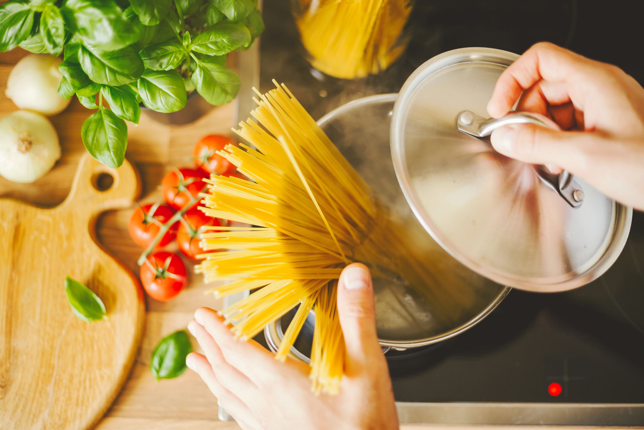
Measured point to point, the red tomato at (x=163, y=275) and pixel (x=364, y=71) are 292 millimeters apart.
In camera coordinates, the stainless steel pot at (x=393, y=295) has a depth of 367 millimeters.
In the comparison between the white onion at (x=36, y=84) and pixel (x=262, y=274), the closer to the camera is pixel (x=262, y=274).
The red tomato at (x=163, y=275) appears at a camera distance of 428 millimeters.
Pixel (x=633, y=253) has a depth from the camera of 429 millimeters.
Pixel (x=364, y=71) sits 457 millimeters from the camera.
The Euclidean distance from the white onion at (x=36, y=84) to the stainless steel pot at (x=393, y=295) measures 406 millimeters.
